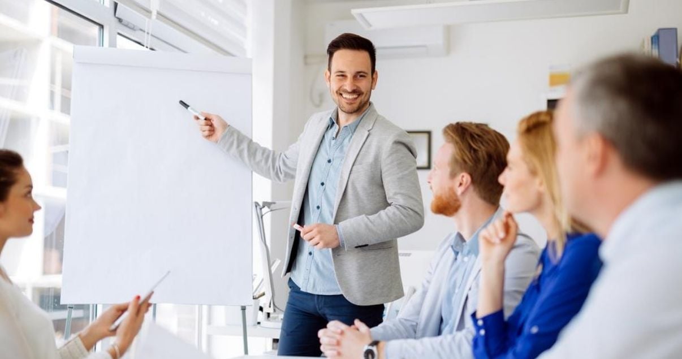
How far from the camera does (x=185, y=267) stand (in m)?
2.54

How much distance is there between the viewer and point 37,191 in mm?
3008

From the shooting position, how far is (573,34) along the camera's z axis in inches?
198

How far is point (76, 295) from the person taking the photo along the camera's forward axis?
8.14 feet

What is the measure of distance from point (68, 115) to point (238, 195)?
1094 millimetres

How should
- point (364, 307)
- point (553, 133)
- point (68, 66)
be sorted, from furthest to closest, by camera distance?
point (68, 66) → point (364, 307) → point (553, 133)

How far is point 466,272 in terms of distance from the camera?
1.82 metres

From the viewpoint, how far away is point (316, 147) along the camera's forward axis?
99.5 inches

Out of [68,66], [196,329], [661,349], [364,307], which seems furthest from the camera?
[196,329]

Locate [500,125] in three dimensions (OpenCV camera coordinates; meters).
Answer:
(1.13, -0.38, 5.13)

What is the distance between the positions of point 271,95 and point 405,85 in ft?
3.66

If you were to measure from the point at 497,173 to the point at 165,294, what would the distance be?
127cm

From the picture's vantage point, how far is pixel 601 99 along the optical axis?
0.88 metres

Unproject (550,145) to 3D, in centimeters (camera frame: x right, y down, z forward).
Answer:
(41, -7, 143)

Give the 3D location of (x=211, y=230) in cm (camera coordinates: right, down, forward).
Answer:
(-46, 18, 259)

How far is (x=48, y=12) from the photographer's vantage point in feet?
9.98

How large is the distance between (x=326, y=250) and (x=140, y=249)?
654mm

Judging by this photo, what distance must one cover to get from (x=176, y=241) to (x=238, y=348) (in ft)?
6.87

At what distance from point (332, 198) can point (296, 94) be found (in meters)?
2.96

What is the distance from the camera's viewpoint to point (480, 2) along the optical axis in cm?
349

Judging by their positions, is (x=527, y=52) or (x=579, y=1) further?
(x=527, y=52)

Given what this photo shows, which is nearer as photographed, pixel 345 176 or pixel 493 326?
pixel 493 326

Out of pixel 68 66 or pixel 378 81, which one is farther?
pixel 378 81
